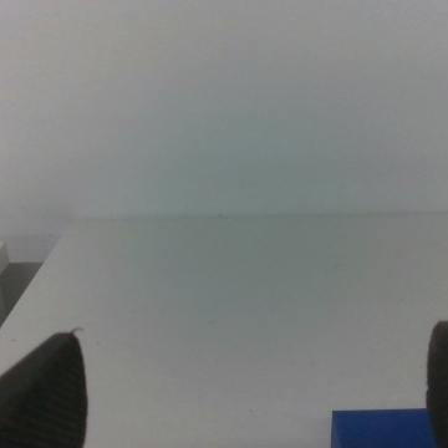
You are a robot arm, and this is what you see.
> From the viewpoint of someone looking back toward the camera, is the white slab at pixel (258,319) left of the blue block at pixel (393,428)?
no
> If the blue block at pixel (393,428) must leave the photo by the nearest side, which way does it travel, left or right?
right
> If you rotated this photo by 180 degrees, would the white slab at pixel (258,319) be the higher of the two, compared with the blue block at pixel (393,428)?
no
